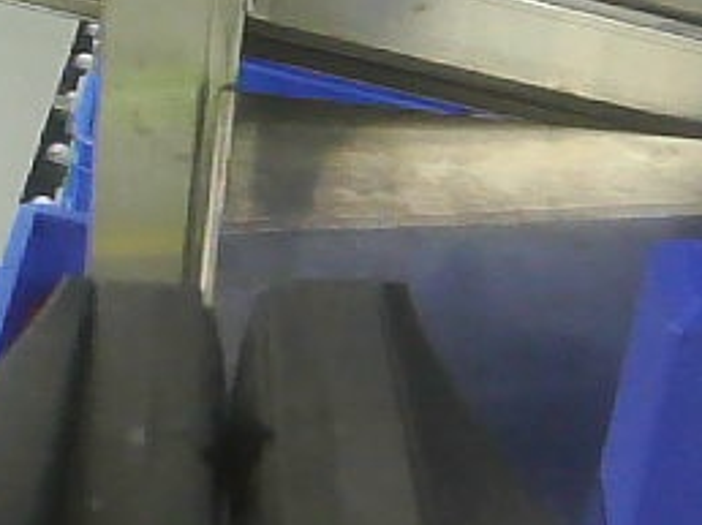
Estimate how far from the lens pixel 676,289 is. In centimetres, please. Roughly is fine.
34 cm
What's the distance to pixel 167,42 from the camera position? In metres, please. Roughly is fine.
0.59 m
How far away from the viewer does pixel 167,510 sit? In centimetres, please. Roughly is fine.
9 cm
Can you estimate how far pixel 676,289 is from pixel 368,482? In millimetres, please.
259 mm
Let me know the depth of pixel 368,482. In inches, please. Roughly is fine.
3 in
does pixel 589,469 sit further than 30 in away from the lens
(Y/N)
N
